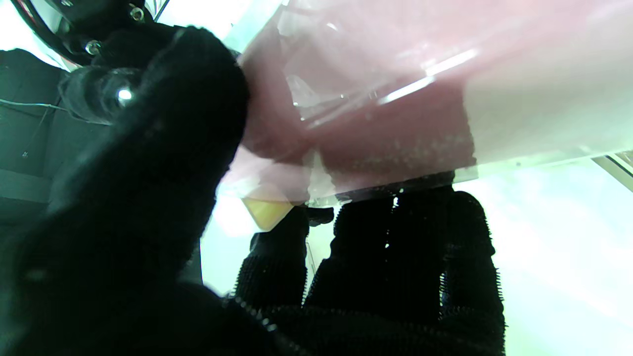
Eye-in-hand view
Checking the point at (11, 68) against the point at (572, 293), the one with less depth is the point at (572, 293).
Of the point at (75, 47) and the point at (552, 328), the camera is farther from the point at (552, 328).
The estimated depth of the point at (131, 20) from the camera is 7.1 inches.
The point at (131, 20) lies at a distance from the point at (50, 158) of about 79.7 inches.
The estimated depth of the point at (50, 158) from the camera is 61.9 inches.
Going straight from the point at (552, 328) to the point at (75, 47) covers 26.3 inches.
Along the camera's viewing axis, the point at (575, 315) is 16.3 inches out.
